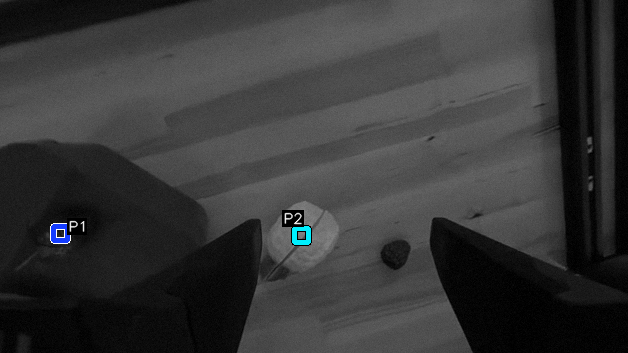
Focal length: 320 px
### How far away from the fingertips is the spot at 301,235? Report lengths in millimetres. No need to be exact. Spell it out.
One hundred twenty-seven millimetres.

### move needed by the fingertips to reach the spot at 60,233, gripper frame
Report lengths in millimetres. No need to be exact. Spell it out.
One hundred ninety-six millimetres to the left, sixty-one millimetres down, ninety-nine millimetres forward.

